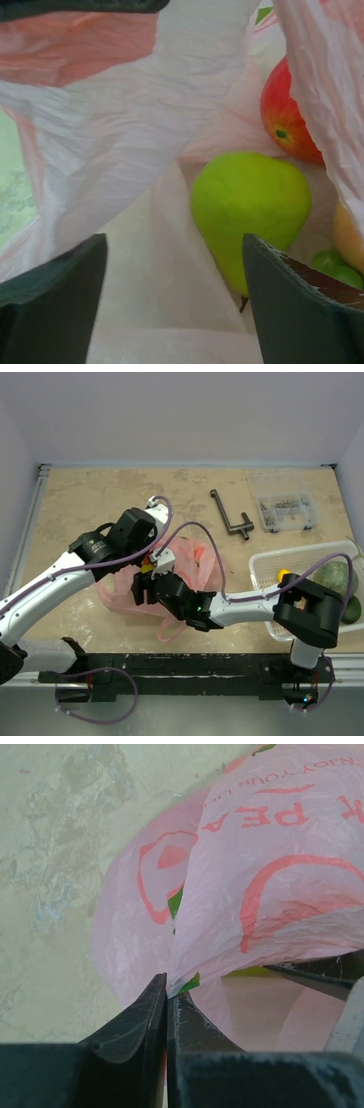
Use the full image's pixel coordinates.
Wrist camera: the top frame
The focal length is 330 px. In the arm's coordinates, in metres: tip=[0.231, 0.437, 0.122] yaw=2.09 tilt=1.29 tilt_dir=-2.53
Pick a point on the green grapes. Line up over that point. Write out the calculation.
Green grapes: pixel (336, 265)
Going straight down, the gripper lands at: (173, 245)
Offset right in the picture ≈ 0.077 m
Offset up in the picture ≈ 0.003 m
Picture right, in the arm's axes = (cos(yaw), sin(yaw)) = (cos(2.09), sin(2.09)) = (-0.496, 0.868)
Picture up, in the arm's axes = (-sin(yaw), cos(yaw)) = (-0.868, -0.496)
Move = offset right × picture right + offset up × picture up = 0.077 × (-0.496, 0.868) + 0.003 × (-0.868, -0.496) = (-0.041, 0.065) m
Target = tip + move = (0.231, 0.437) + (-0.041, 0.065) = (0.190, 0.502) m
Distance to move = √((-0.041)² + 0.065²) = 0.077 m
Lined up already (within 0.02 m)? 0.077 ≥ 0.02, so no
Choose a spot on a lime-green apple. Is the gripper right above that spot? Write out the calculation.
Lime-green apple: pixel (248, 199)
Going straight down, the gripper lands at: (173, 245)
Offset right in the picture ≈ 0.030 m
Offset up in the picture ≈ 0.042 m
Picture right, in the arm's axes = (cos(yaw), sin(yaw)) = (cos(2.09), sin(2.09)) = (-0.496, 0.868)
Picture up, in the arm's axes = (-sin(yaw), cos(yaw)) = (-0.868, -0.496)
Move = offset right × picture right + offset up × picture up = 0.030 × (-0.496, 0.868) + 0.042 × (-0.868, -0.496) = (-0.051, 0.005) m
Target = tip + move = (0.231, 0.437) + (-0.051, 0.005) = (0.180, 0.442) m
Distance to move = √((-0.051)² + 0.005²) = 0.051 m
Lined up (within 0.02 m)? 0.051 ≥ 0.02, so no
